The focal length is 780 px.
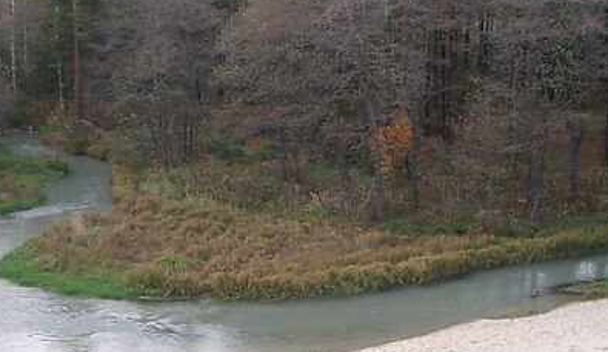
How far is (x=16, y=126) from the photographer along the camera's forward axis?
150 ft

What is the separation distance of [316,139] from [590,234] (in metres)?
9.24

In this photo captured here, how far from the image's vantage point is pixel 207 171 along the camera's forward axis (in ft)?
100

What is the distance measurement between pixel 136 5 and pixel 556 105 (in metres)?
20.5

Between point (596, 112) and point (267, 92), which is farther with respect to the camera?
point (596, 112)

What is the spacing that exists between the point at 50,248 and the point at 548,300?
513 inches

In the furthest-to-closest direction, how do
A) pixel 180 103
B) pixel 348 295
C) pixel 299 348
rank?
1. pixel 180 103
2. pixel 348 295
3. pixel 299 348

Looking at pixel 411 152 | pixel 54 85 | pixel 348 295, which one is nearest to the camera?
pixel 348 295

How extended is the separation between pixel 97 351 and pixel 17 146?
2715 centimetres

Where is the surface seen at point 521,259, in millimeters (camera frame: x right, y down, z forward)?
(5863, 2242, 21849)

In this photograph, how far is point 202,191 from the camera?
2722 cm

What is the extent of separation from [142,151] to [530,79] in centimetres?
1833

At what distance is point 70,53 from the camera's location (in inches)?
1791

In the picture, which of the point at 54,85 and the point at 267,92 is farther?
the point at 54,85

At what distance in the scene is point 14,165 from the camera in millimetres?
34019

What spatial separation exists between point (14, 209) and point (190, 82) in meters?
9.13

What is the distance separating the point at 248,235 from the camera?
73.2ft

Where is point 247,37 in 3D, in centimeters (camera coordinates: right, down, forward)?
(-194, -471, 2620)

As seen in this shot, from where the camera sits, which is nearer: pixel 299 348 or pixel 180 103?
pixel 299 348

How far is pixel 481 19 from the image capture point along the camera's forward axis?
27731 millimetres

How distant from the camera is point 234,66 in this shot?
2780 cm

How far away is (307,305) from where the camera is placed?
18.5 metres

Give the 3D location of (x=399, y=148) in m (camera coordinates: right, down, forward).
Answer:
(3.18, -0.94, 26.47)
